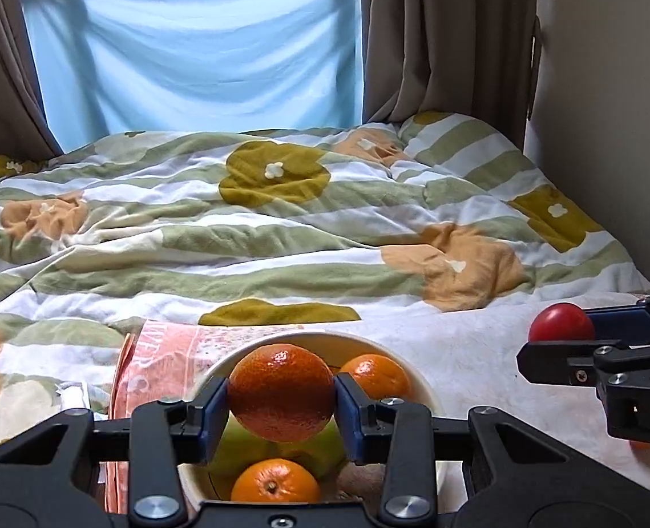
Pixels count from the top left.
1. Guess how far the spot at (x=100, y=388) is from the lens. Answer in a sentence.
It's 553 millimetres away.
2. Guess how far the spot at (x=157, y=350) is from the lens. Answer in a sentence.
It's 393 millimetres away.
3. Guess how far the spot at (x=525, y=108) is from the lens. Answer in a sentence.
It's 1346 millimetres away.
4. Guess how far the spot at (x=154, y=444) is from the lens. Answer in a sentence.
It's 82 millimetres away.
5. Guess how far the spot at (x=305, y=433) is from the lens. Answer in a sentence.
It's 137 millimetres away.
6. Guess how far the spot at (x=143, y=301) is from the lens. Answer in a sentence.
It's 716 millimetres away.
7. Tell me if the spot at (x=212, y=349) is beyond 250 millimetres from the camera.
yes
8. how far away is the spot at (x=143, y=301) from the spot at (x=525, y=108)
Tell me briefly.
approx 1381 millimetres
